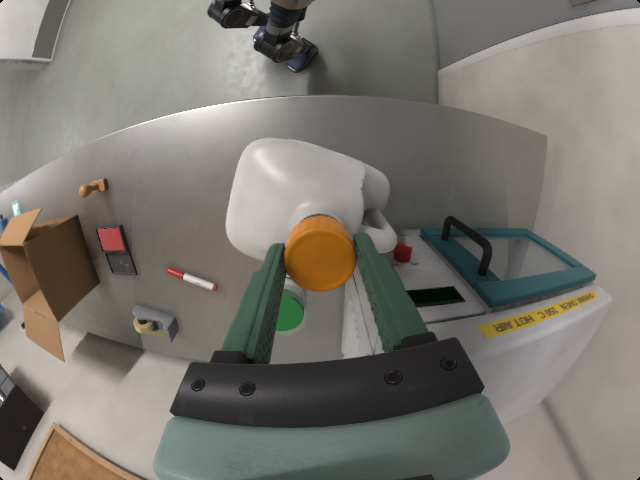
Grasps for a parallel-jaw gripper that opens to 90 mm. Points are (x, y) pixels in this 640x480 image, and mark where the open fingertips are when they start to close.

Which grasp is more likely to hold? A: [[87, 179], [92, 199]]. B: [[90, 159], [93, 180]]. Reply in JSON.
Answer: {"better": "A", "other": "misses"}

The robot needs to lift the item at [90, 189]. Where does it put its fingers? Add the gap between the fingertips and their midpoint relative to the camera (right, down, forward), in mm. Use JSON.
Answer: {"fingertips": [[87, 179], [91, 199]], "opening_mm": 50, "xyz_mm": [-544, -120, 370]}

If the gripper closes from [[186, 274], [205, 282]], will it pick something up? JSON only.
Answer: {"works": false, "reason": "too_narrow"}

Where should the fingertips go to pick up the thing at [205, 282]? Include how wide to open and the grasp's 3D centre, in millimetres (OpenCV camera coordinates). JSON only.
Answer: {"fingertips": [[187, 285], [194, 266]], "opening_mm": 65, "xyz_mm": [-307, 86, 508]}

